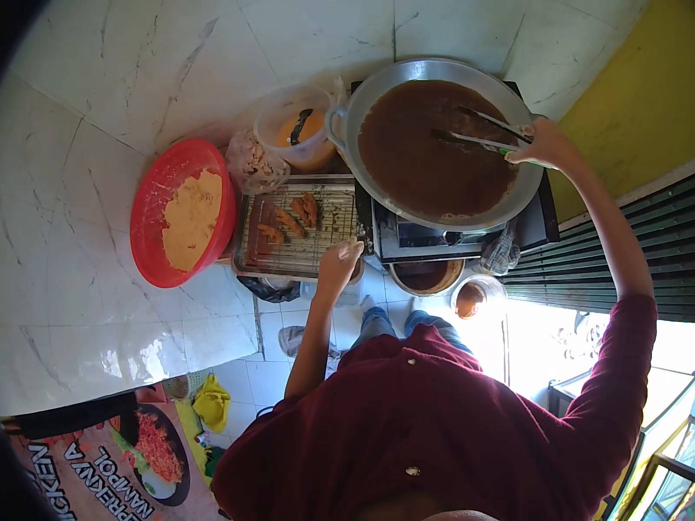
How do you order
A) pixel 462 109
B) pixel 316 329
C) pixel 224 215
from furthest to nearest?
pixel 224 215
pixel 462 109
pixel 316 329

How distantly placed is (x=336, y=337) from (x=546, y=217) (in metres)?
1.149

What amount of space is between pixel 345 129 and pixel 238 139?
38.7cm

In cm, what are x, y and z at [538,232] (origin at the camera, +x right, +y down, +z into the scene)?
(43.5, -6.5, 50.0)

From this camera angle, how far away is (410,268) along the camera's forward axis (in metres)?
1.384

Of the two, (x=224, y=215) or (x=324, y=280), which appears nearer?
(x=324, y=280)

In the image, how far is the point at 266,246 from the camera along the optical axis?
0.757 metres

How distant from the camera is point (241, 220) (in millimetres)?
746

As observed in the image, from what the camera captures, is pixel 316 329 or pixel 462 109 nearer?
pixel 316 329

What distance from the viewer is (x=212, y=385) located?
1.467 metres

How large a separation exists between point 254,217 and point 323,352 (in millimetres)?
481

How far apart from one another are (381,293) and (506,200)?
0.964 meters

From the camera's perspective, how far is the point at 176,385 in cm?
134.8

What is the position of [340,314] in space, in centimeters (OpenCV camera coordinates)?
(-3.6, 28.4, 139.0)

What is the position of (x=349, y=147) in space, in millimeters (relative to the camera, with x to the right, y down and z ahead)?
(0, -222, 494)

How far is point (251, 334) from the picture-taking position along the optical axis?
1.389 meters

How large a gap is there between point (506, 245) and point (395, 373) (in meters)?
0.512

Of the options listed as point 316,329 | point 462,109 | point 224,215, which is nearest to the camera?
point 316,329

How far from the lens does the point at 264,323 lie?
1475mm

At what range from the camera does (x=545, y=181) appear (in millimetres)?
459

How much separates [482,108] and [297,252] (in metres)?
0.605

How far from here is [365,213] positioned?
0.537 m

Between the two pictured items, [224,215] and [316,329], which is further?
[224,215]
